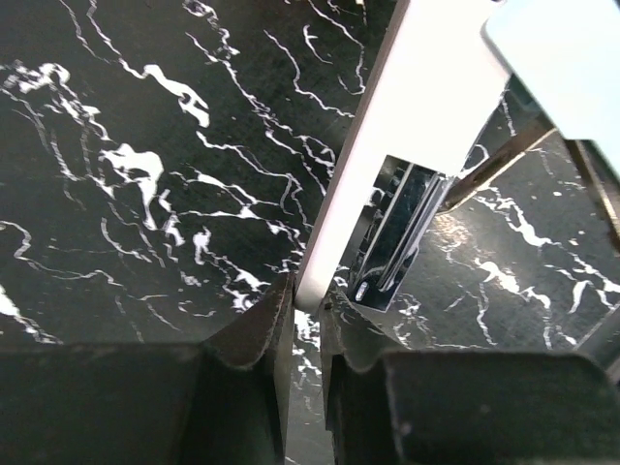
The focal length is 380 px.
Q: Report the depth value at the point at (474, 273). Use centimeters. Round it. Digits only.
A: 24
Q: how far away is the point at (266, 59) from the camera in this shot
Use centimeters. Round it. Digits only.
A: 24
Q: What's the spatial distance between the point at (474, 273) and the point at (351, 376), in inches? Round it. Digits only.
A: 8
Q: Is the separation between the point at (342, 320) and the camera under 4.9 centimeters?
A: no
